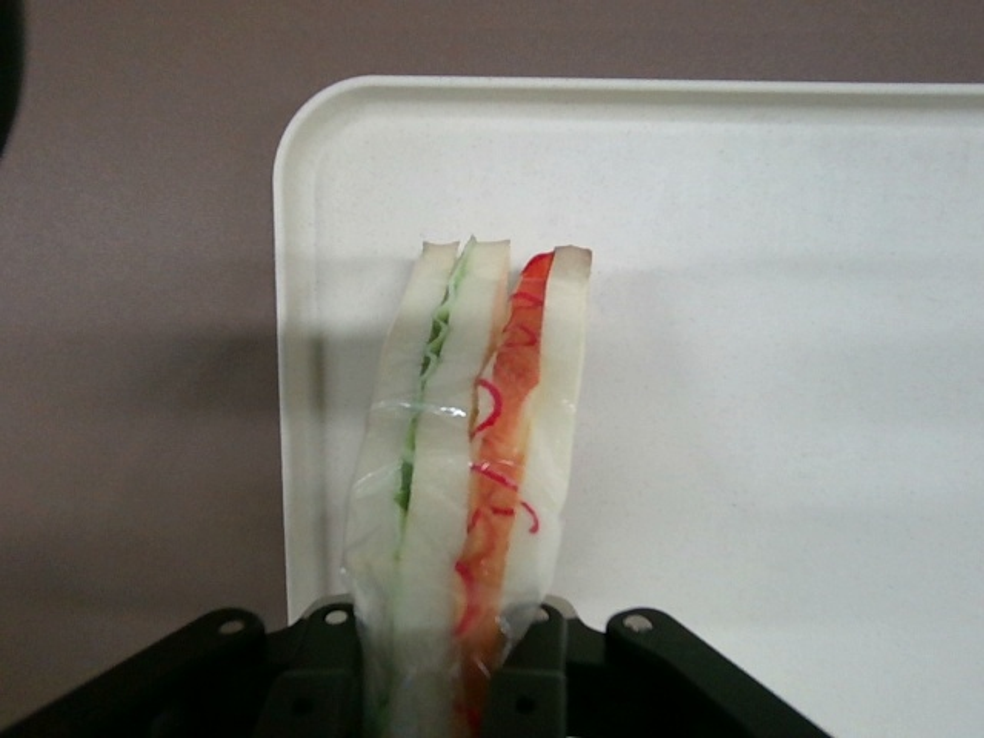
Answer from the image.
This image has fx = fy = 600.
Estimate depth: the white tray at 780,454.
Approximately 0.217 m
